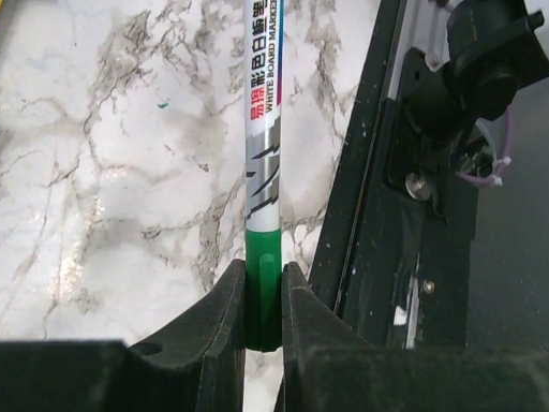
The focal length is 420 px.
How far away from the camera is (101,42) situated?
34.0cm

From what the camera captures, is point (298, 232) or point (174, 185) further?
point (298, 232)

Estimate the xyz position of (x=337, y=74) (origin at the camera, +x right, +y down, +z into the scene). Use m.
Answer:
(0.064, -0.135, 0.433)

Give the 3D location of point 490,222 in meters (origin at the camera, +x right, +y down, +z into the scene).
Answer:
(0.228, 0.018, 0.434)

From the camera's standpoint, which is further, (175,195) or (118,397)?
(175,195)

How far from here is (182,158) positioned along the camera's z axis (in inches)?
12.92

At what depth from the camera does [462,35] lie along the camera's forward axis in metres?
0.352

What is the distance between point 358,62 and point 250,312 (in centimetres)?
39.0

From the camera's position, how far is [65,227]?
0.275m

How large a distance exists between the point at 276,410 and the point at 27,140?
0.250m

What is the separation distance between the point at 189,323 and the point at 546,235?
0.497 metres

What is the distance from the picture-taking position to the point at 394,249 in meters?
0.374

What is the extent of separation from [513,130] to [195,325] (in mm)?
544

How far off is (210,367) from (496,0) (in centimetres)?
38.2

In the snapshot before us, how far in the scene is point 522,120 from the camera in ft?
1.747

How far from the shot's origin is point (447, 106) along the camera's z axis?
1.280 feet

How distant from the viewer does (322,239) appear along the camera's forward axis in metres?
0.351

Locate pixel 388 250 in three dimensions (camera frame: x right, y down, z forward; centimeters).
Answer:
(10.2, 4.0, 37.2)

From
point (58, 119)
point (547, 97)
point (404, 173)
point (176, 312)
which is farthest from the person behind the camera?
point (547, 97)

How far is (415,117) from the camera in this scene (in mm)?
427

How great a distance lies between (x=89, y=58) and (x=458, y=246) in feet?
1.196

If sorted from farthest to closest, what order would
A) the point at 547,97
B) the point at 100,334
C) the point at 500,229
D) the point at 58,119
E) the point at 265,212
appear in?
the point at 547,97, the point at 500,229, the point at 58,119, the point at 100,334, the point at 265,212

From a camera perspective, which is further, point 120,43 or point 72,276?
point 120,43
